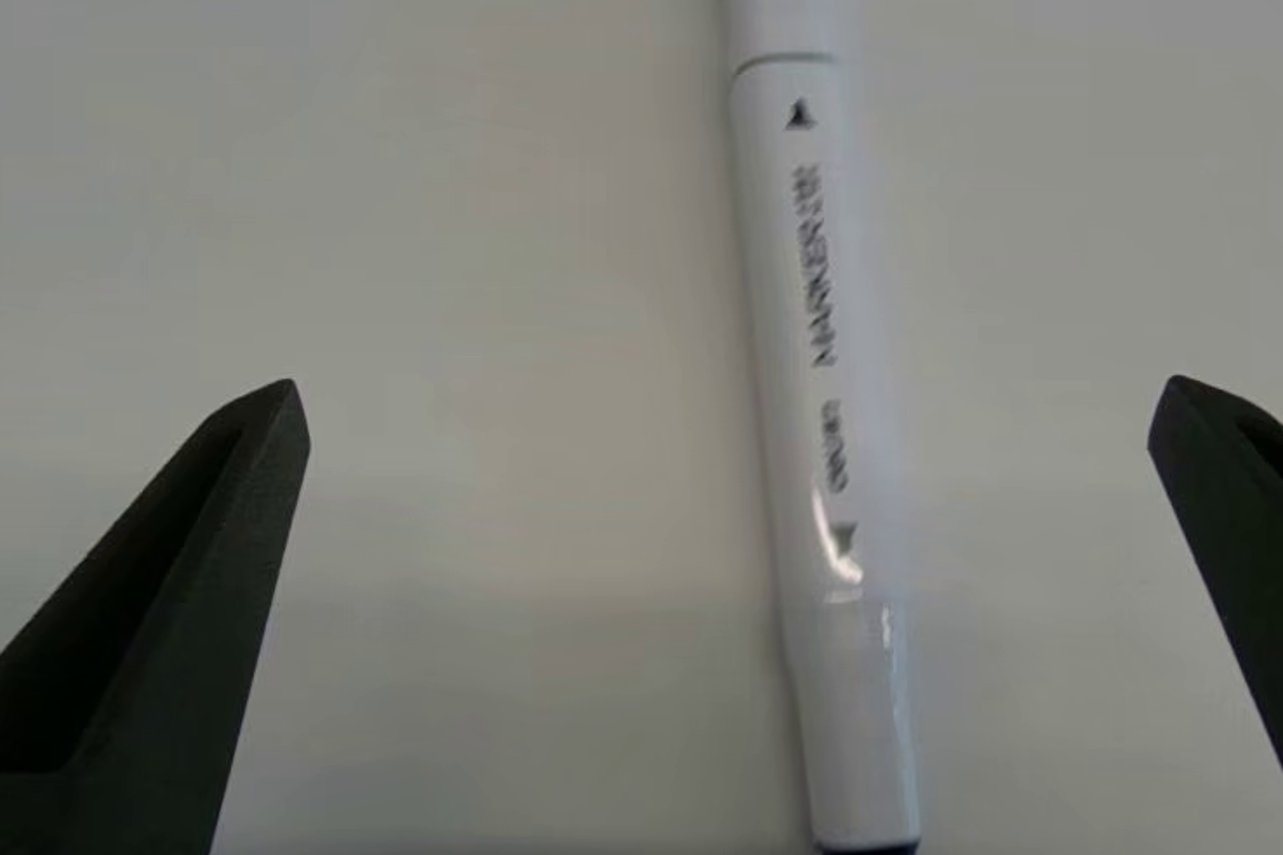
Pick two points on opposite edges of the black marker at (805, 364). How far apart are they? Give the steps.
Physical span ≈ 2.1 cm
Edge pixels: (753, 370), (886, 356)
Span in the image = √((886 - 753)² + (370 - 356)²) = 134 px
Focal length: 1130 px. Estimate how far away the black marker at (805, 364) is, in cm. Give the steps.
Distance from the camera = focal length · physical span / span in the image = 1130 · 2.1 / 134 = 17.7 cm
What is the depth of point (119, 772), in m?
0.08
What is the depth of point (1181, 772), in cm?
17.5
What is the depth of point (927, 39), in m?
0.20
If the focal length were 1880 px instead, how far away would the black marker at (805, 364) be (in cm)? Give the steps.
Distance from the camera = focal length · physical span / span in the image = 1880 · 2.1 / 134 = 29.5 cm
